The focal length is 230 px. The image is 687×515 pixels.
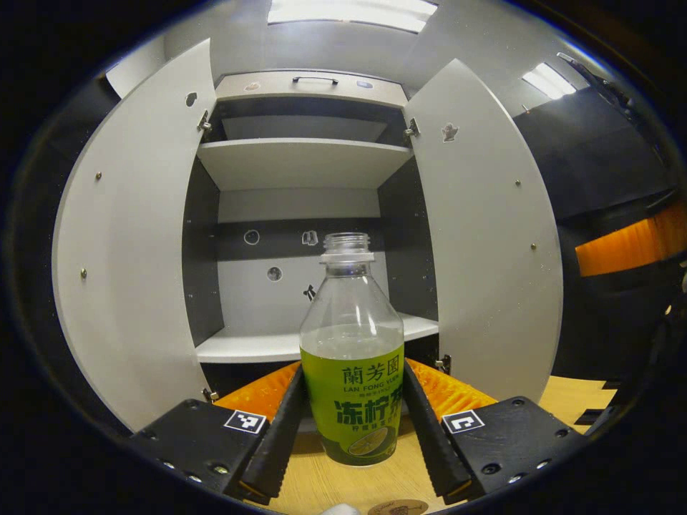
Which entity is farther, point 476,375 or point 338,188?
point 338,188

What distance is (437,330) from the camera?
1.277 feet

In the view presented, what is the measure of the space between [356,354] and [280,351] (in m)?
0.287

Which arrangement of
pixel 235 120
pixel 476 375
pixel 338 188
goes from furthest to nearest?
1. pixel 338 188
2. pixel 235 120
3. pixel 476 375

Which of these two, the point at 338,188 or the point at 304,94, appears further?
the point at 338,188

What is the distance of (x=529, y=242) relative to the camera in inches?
8.22

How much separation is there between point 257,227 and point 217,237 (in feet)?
0.374

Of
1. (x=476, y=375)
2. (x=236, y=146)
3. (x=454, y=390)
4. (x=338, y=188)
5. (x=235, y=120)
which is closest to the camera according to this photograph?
(x=454, y=390)

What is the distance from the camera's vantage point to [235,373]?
46.5 cm

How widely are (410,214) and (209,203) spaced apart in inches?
18.78

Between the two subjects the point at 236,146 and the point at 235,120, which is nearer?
the point at 236,146

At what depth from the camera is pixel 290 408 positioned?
88 millimetres

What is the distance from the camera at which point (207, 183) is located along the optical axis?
0.443 metres

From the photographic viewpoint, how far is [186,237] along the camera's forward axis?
32.7 centimetres

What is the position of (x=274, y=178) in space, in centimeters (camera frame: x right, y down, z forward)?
(-18.1, -23.2, 54.2)

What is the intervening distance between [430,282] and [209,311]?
0.480m

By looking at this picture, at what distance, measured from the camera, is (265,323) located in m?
0.563

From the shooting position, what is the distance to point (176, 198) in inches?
10.43

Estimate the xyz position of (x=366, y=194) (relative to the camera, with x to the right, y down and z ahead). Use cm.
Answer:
(6.8, -22.3, 68.0)

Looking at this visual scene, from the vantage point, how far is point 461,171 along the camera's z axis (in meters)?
0.312

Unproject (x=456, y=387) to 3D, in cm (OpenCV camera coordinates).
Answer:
(5.6, 7.5, 8.8)

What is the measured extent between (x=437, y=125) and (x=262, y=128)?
1.448 feet

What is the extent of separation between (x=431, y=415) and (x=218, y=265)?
59.8cm
